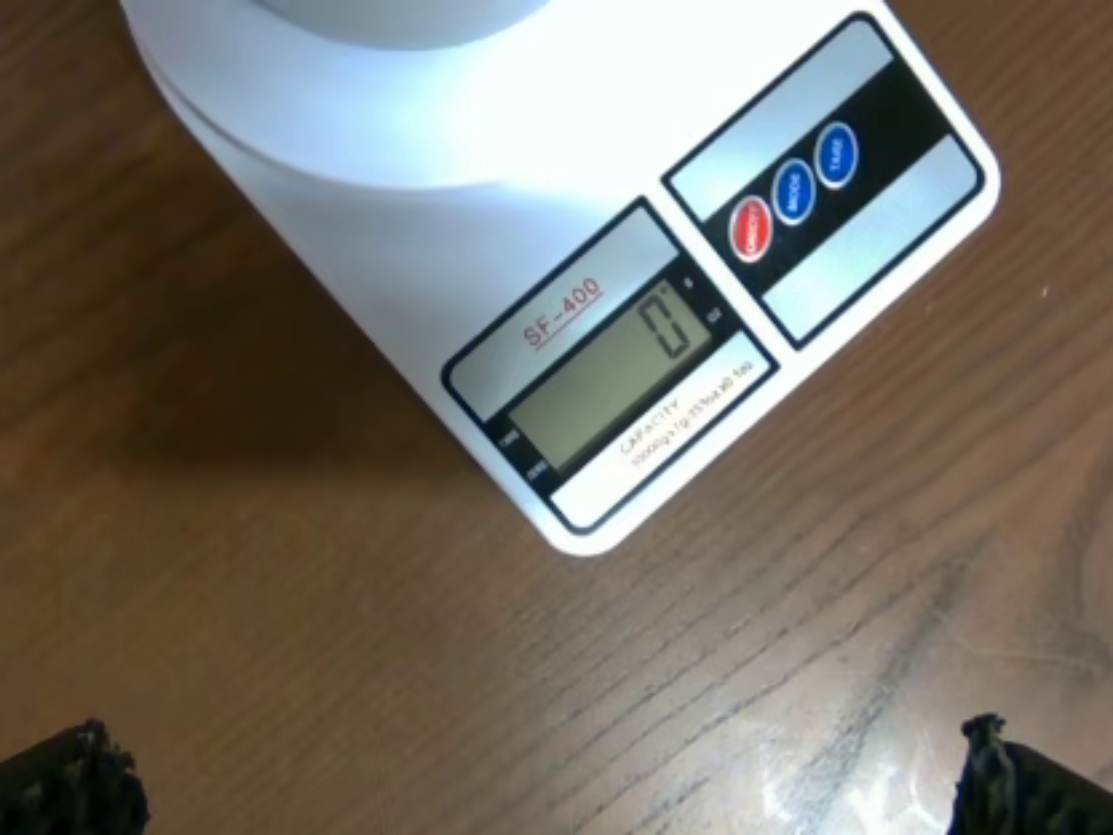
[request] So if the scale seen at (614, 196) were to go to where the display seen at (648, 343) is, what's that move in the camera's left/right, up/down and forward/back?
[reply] 0.4 inches to the right, 1.4 inches down, 0.2 inches forward
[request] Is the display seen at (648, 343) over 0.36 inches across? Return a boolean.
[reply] true
